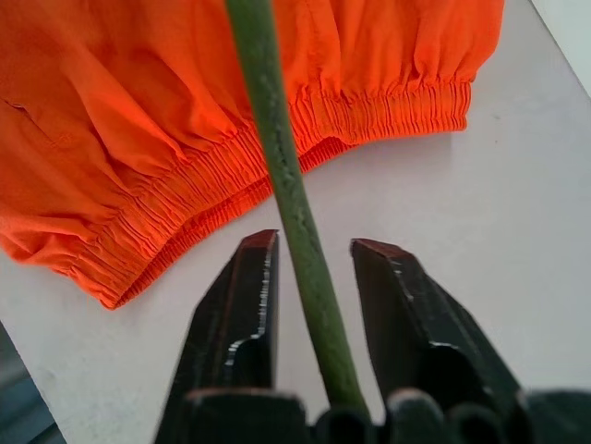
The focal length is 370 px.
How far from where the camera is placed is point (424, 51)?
19.4 centimetres

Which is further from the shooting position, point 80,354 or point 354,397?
point 80,354

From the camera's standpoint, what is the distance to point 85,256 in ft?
0.55

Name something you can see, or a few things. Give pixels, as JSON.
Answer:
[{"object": "wire", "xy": [278, 149]}]

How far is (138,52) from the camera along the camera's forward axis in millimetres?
174

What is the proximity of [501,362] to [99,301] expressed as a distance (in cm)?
17.1

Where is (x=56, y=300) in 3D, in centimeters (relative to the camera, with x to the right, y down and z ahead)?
(-12.2, 4.1, 18.7)

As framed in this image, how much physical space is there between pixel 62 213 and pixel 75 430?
11.1cm

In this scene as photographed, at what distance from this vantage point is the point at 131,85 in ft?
0.57

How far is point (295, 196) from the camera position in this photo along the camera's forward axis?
0.251ft

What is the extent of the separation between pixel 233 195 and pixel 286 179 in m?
0.12

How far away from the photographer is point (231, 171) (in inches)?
7.22

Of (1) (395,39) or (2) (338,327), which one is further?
(1) (395,39)

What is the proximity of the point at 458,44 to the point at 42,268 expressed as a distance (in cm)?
24.7

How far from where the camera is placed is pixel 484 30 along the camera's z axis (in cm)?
19.3

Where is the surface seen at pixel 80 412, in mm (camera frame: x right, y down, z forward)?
(-108, 98, 184)

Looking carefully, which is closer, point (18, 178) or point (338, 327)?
point (338, 327)

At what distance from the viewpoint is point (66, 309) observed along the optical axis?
187mm
